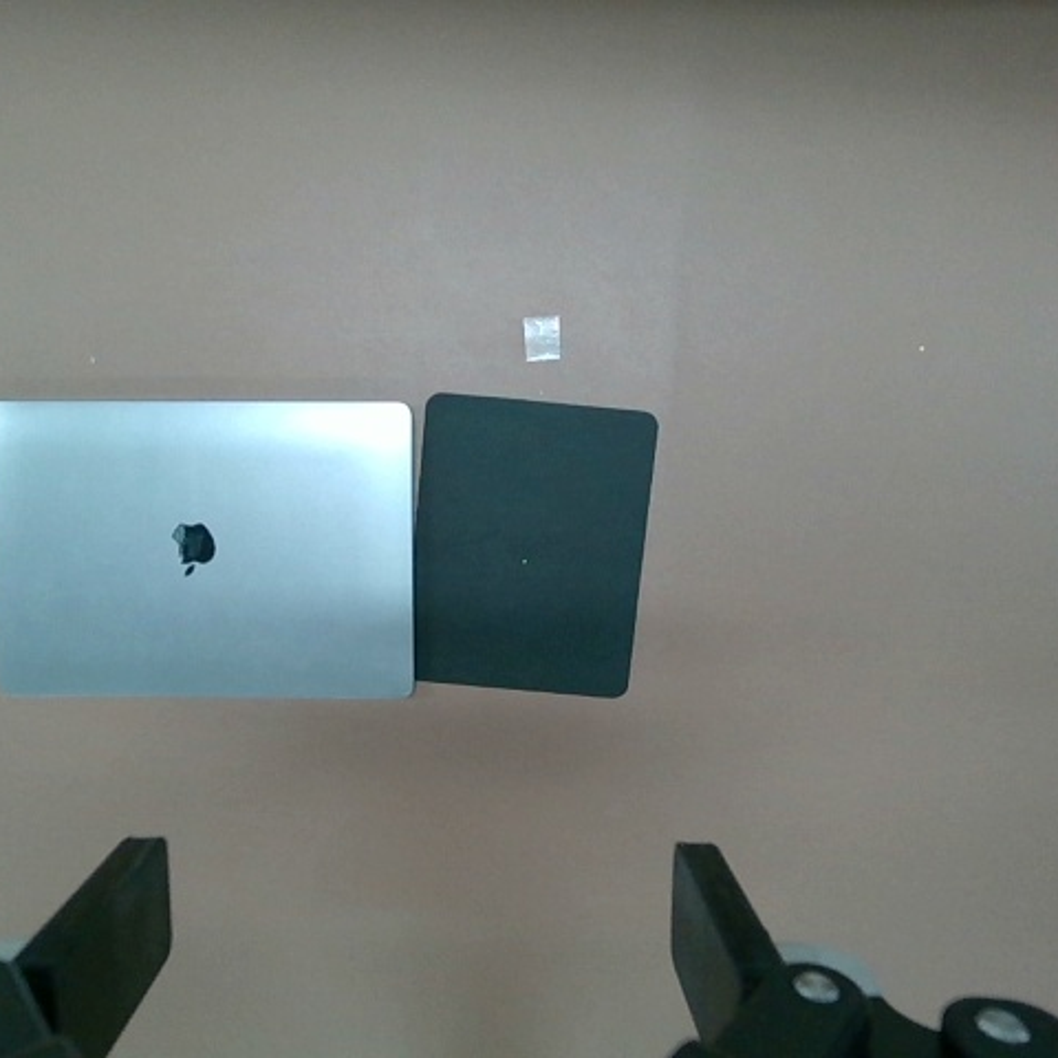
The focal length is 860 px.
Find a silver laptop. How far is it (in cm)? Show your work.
Pixel: (184, 549)
Edge pixels: (196, 404), (196, 695)
Size in pixels = 695 − 404 = 291 px
Physical size ≈ 20.8 cm
Depth = focal length × physical size ÷ size in pixels = 860 × 20.8 ÷ 291 = 61.5 cm
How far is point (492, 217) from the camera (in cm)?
58.3
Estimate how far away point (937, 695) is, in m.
0.62
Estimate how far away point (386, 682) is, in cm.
61.3
